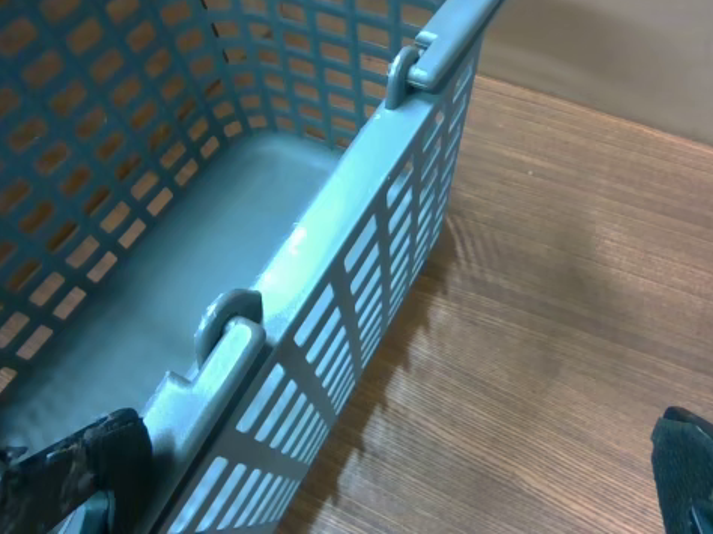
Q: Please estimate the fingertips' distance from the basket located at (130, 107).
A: 376 mm
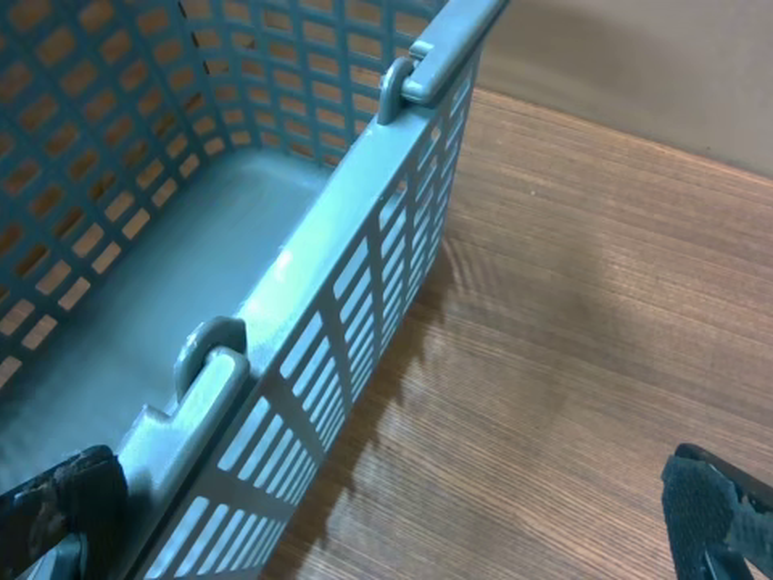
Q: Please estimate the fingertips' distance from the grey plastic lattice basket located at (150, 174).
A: 411 mm
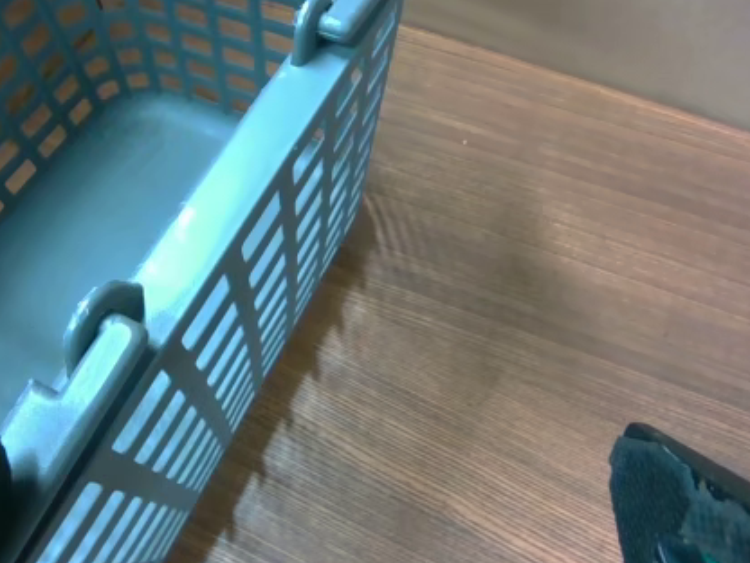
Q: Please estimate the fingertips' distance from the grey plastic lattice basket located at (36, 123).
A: 409 mm
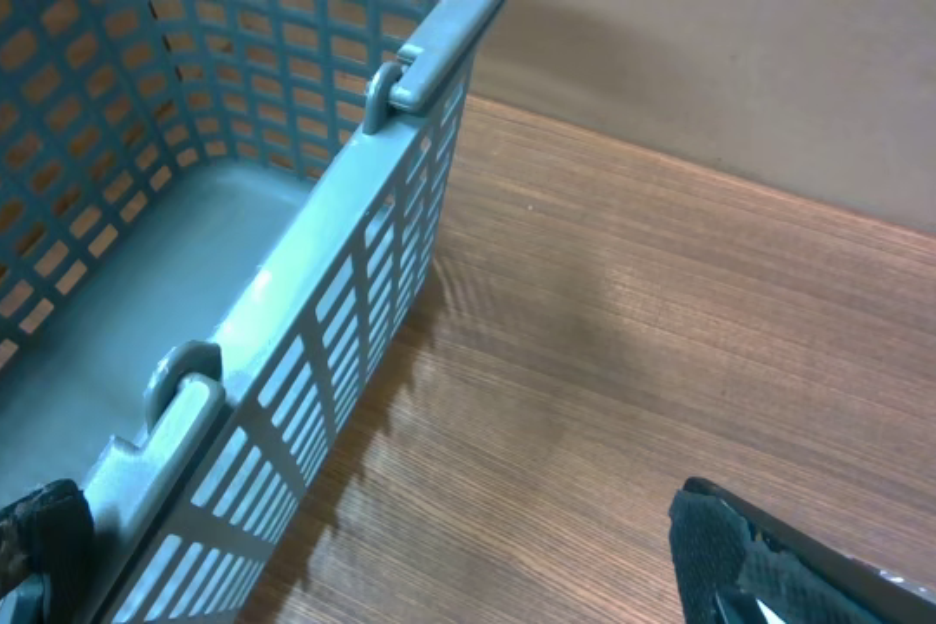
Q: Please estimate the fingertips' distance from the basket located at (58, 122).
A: 372 mm
